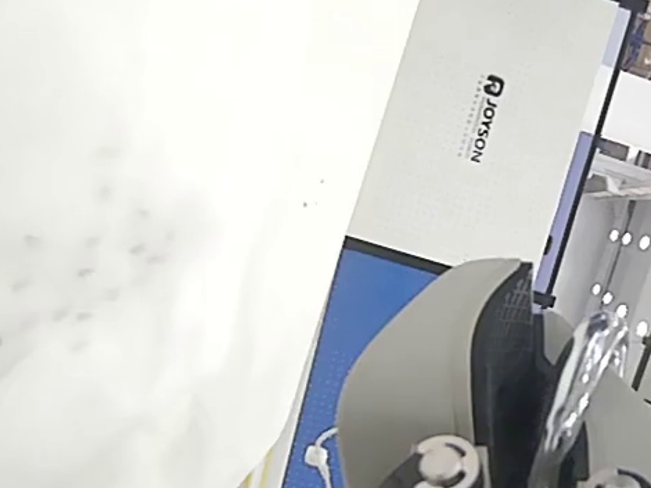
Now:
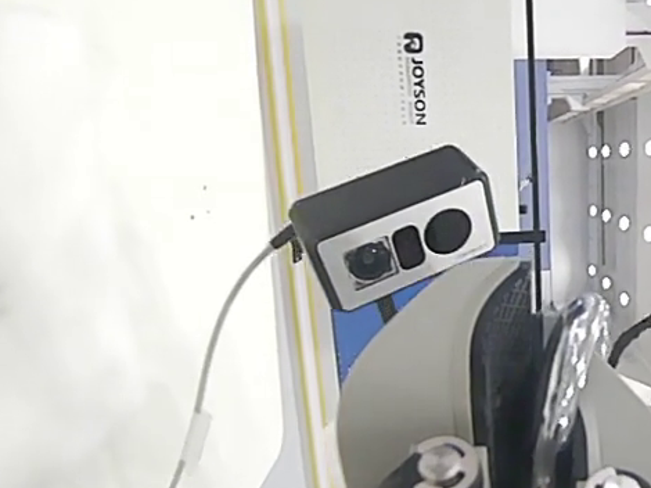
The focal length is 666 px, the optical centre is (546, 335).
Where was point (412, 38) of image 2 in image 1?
[493, 81]
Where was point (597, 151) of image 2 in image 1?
[618, 236]
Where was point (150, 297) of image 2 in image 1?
[254, 270]
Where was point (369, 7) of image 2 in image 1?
[466, 41]
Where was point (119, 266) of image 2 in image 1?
[247, 237]
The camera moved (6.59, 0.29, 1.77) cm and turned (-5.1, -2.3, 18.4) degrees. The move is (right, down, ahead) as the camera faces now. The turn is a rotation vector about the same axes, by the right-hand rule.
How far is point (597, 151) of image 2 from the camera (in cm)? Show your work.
In image 1: (618, 236)
Lens distortion: small
Without the rotation = (618, 236) rotated by (5.1, 2.3, -18.4) degrees = (601, 152)
Disparity in x = 601 - 597 = 4 px, too small to triangulate
Depth by eye: about 704.4 cm
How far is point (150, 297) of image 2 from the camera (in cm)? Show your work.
In image 1: (254, 270)
Lens distortion: too large to triangulate
Depth by eye: about 39.4 cm
